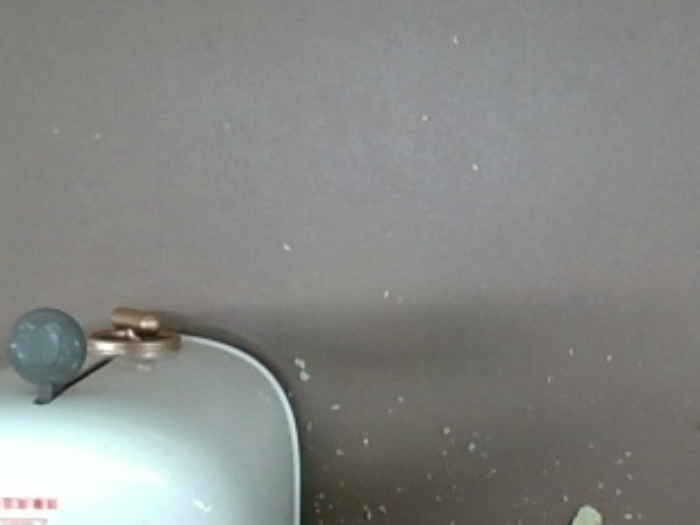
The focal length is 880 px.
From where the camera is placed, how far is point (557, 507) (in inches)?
16.36

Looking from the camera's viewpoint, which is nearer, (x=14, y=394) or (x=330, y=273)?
(x=14, y=394)

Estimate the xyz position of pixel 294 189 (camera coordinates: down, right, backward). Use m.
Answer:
(-0.032, -0.025, -0.411)

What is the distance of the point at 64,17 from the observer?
409 millimetres

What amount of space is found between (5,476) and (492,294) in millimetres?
235

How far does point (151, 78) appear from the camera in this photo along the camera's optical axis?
409mm

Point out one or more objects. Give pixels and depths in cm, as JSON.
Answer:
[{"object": "toaster lever", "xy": [46, 342], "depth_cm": 26.9}]

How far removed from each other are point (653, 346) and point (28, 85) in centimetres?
31.2

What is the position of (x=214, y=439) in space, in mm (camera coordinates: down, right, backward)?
(58, -44, -283)

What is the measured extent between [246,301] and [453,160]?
0.115 meters

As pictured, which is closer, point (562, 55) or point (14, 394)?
point (14, 394)

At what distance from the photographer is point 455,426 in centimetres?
41.5

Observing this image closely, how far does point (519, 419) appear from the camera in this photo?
41.4 cm

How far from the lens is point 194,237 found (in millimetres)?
413

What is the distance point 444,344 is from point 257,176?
0.116 m

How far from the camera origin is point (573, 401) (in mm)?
413

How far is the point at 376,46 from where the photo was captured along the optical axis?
407 mm

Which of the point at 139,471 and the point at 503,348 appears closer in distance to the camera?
the point at 139,471
